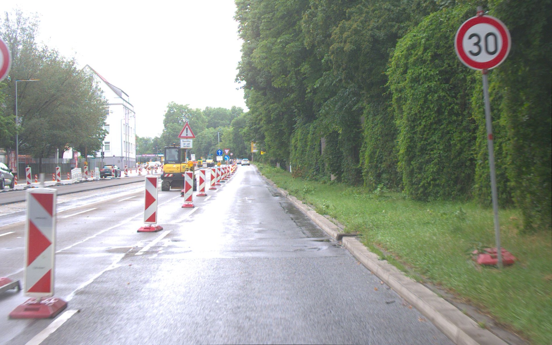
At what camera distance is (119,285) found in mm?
12760

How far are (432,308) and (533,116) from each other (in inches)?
250

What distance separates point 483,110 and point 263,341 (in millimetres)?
15031

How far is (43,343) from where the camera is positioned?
8.36m

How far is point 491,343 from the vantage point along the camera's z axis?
24.9ft

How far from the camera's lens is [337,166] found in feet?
178

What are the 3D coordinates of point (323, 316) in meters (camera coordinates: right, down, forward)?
(0.49, 1.47, 9.85)

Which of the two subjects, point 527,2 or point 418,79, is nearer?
point 527,2

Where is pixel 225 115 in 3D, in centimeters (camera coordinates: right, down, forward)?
(-228, -248, 4607)

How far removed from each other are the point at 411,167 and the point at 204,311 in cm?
1724

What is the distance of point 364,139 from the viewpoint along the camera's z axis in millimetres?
41940

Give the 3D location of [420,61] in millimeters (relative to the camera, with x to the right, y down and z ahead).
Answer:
(3969, -2893, 26657)

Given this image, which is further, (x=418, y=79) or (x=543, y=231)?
(x=418, y=79)

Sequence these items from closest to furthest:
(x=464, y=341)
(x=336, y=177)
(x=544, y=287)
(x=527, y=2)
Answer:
(x=464, y=341), (x=544, y=287), (x=527, y=2), (x=336, y=177)

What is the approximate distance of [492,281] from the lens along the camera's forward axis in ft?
33.5

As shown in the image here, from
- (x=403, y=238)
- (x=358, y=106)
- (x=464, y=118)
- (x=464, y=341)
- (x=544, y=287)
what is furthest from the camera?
(x=358, y=106)

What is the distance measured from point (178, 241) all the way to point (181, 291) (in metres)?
8.74

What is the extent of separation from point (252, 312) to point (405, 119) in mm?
18084

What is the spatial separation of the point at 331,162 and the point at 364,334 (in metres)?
53.9

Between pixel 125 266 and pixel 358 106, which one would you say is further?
pixel 358 106

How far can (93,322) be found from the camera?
9.60 metres

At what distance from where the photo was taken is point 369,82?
3251 centimetres

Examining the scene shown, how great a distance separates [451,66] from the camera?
26093 mm
